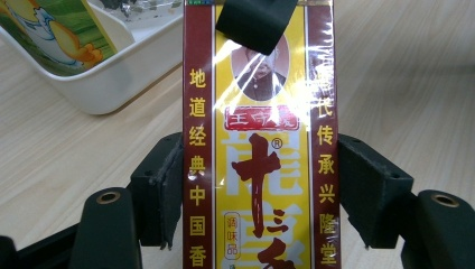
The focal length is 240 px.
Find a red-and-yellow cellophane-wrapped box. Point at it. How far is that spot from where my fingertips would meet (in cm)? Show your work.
Where the fingertips would meet: at (258, 150), depth ≈ 11.4 cm
Red-and-yellow cellophane-wrapped box: at (261, 198), depth ≈ 7.9 cm
Ahead = object depth − fingertip depth = 7.9 − 11.4 = -3.5 cm
Right of the fingertips ≈ -0.2 cm
Down from the fingertips ≈ 1.3 cm
Total distance = √(ahead² + right² + down²) = √((-3.5)² + (-0.2)² + 1.3²) = 3.7 cm
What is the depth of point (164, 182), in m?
0.064
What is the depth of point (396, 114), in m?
0.206
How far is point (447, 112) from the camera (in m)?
0.207
